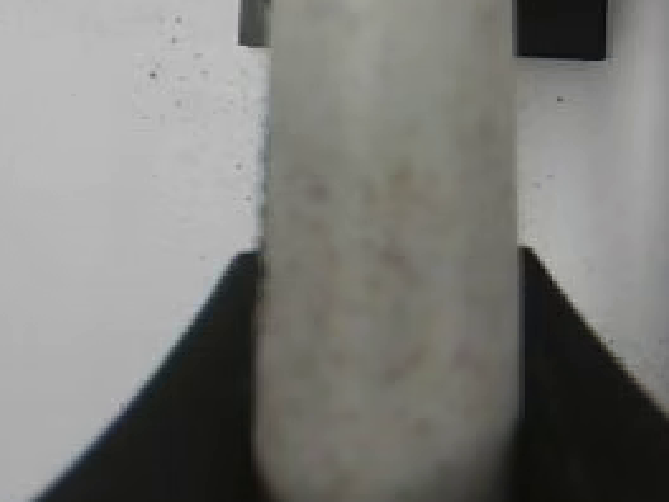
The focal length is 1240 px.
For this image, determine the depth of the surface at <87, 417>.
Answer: 28.3 centimetres
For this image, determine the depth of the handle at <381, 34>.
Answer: 8.6 centimetres
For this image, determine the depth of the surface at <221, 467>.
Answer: 8.7 centimetres
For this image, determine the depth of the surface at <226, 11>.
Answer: 26.8 centimetres
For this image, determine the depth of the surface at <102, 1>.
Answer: 27.2 centimetres
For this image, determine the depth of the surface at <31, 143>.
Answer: 27.8 centimetres
